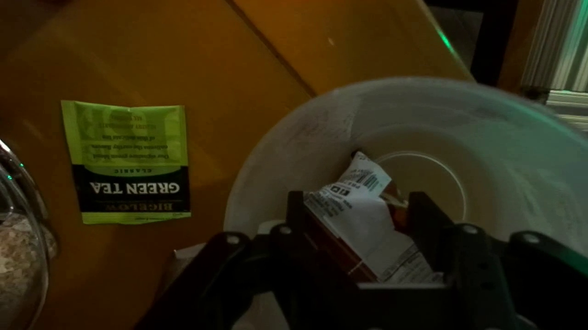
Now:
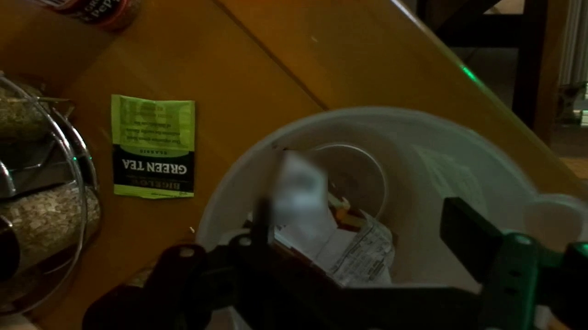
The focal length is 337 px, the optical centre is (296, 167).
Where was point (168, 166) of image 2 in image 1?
[155, 185]
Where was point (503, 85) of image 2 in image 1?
hidden
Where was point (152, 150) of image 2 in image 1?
[131, 168]
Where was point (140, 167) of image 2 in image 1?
[117, 190]
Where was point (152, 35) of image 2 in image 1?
[117, 18]
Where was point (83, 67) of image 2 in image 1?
[10, 58]
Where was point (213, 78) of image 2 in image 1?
[209, 79]
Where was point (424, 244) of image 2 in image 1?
hidden
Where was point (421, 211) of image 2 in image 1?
hidden
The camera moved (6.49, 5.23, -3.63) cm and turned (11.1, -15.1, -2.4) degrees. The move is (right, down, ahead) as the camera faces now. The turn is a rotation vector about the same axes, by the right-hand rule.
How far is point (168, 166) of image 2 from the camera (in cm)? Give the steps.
Same point in image 1: (155, 185)
Lens distortion: small
With the camera's turn undone = (155, 185) rotated by (-11.1, 15.1, 2.4) degrees = (247, 245)
Disparity in x = 247 − 168 = 79 px
Pixels from centre = 247 − 296 = -49 px
Depth = (focal length × move right − pixels from centre × move ahead) ÷ disparity = (337 × 6.49 − (-49) × (-3.63)) ÷ 79 = (2187.13 − 177.87) ÷ 79 = 2009.26 ÷ 79 = 25.4 cm
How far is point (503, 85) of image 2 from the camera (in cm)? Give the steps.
Same point in image 1: hidden, so can't triangulate
Estimated depth ≈ 102.2 cm
